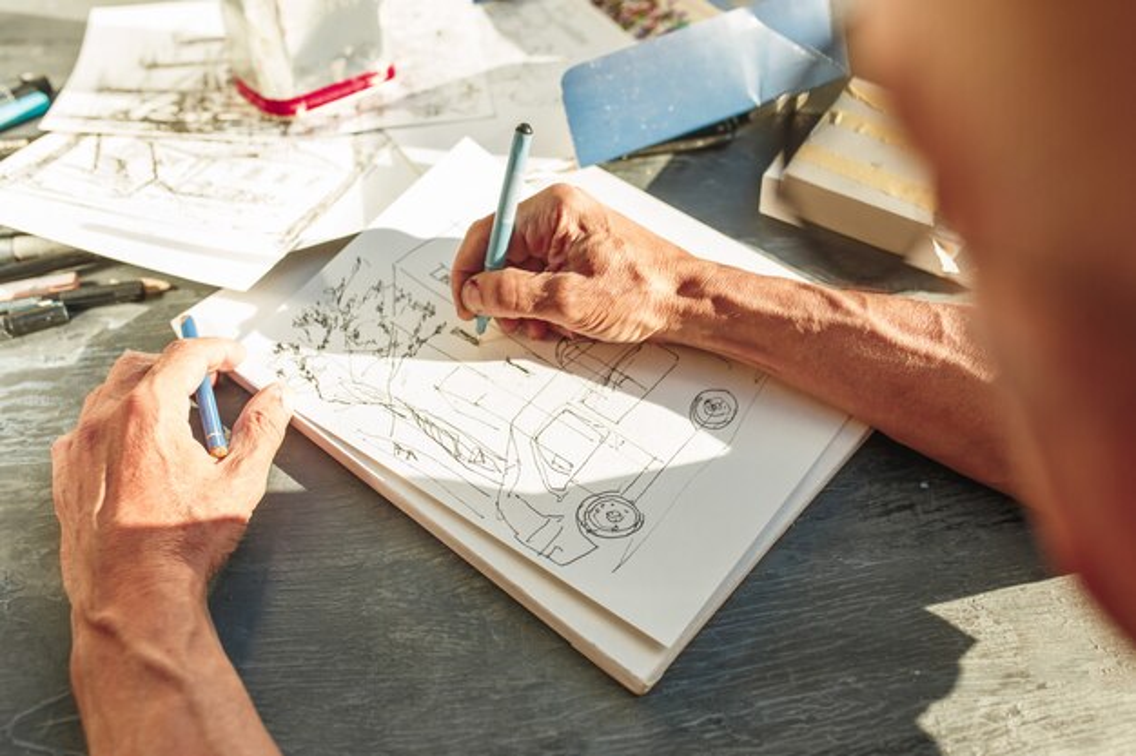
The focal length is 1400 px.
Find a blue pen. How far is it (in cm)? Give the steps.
Location: (507, 207)
Edge pixels: (478, 334), (525, 124)
Size in pixels = √((525 − 478)² + (334 − 124)²) = 215 px
Actual size ≈ 12.8 cm
Distance from the camera = focal length × actual size / size in pixels = 1400 × 12.8 / 215 = 83.3 cm
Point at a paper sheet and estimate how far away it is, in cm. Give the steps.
Location: (485, 546)
Edge pixels: (213, 296), (746, 573)
Size in pixels = √((746 − 213)² + (573 − 296)²) = 601 px
Actual size ≈ 33.2 cm
Distance from the camera = focal length × actual size / size in pixels = 1400 × 33.2 / 601 = 77.3 cm
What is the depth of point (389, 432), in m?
0.814
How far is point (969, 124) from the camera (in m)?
0.485
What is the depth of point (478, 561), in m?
0.771
